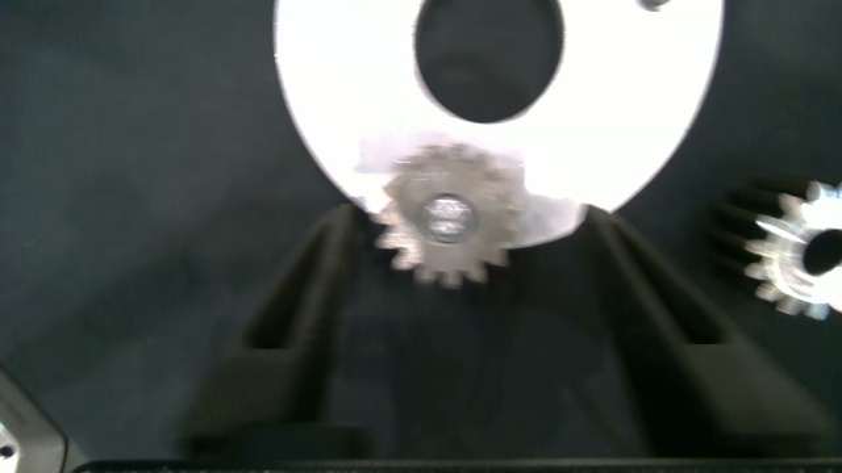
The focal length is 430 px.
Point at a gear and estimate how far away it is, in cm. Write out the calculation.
Location: (449, 216)
Edges: (386, 193), (513, 239)
Span in pixels = √((513 − 386)² + (239 − 193)²) = 135 px
True span ≈ 3.7 cm
Distance = focal length × true span / span in pixels = 430 × 3.7 / 135 = 11.8 cm
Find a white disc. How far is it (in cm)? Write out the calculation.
Location: (595, 137)
Edges: (295, 123), (690, 123)
Span in pixels = 690 − 295 = 395 px
True span ≈ 12.9 cm
Distance = focal length × true span / span in pixels = 430 × 12.9 / 395 = 14.0 cm
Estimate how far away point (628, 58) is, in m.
0.132
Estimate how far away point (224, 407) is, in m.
0.068
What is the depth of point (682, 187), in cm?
14.6
